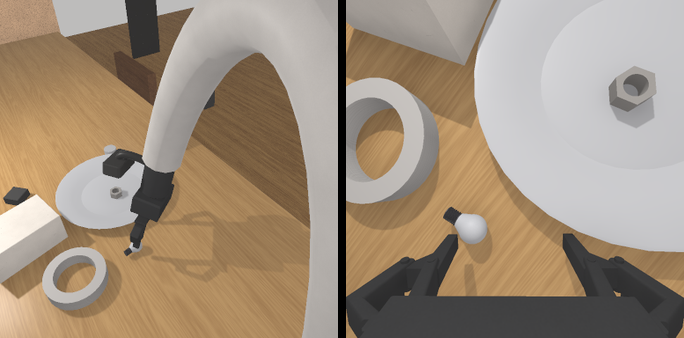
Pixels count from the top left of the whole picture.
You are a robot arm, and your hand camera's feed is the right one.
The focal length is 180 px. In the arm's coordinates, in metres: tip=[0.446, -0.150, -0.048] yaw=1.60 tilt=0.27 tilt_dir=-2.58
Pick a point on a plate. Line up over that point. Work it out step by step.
Plate: at (598, 144)
Where the gripper would land: (513, 233)
Offset right in the picture ≈ 0.071 m
Offset up in the picture ≈ 0.073 m
Picture right, in the arm's axes = (cos(yaw), sin(yaw)) = (cos(1.60), sin(1.60)) = (-0.029, 1.000)
Picture up, in the arm's axes = (-sin(yaw), cos(yaw)) = (-1.000, -0.029)
Move = offset right × picture right + offset up × picture up = 0.071 × (-0.029, 1.000) + 0.073 × (-1.000, -0.029) = (-0.075, 0.069) m
New position = tip + move = (0.446, -0.150) + (-0.075, 0.069) = (0.371, -0.081) m
Length of the move = √((-0.075)² + 0.069²) = 0.102 m
Lined up before moving (within 0.02 m)? 0.102 ≥ 0.02, so no
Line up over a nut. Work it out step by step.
Nut: at (636, 80)
Where the gripper would land: (513, 233)
Offset right in the picture ≈ 0.099 m
Offset up in the picture ≈ 0.119 m
Picture right, in the arm's axes = (cos(yaw), sin(yaw)) = (cos(1.60), sin(1.60)) = (-0.029, 1.000)
Picture up, in the arm's axes = (-sin(yaw), cos(yaw)) = (-1.000, -0.029)
Move = offset right × picture right + offset up × picture up = 0.099 × (-0.029, 1.000) + 0.119 × (-1.000, -0.029) = (-0.122, 0.096) m
New position = tip + move = (0.446, -0.150) + (-0.122, 0.096) = (0.324, -0.054) m
Length of the move = √((-0.122)² + 0.096²) = 0.155 m
Lined up before moving (within 0.02 m)? 0.155 ≥ 0.02, so no
